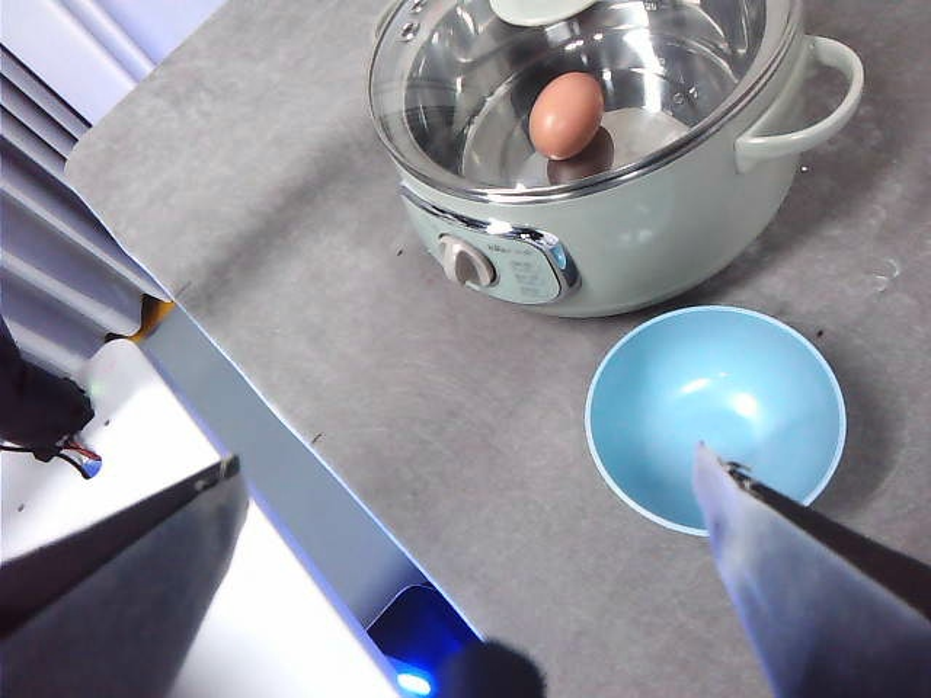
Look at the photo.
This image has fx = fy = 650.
the egg seen at column 565, row 114 horizontal offset from tool tip ... 2 inches right
Hand cam up/down from the tool axis for the egg seen at column 565, row 114 ... Up
axial distance tip to the egg seen at column 565, row 114 ... 12 inches
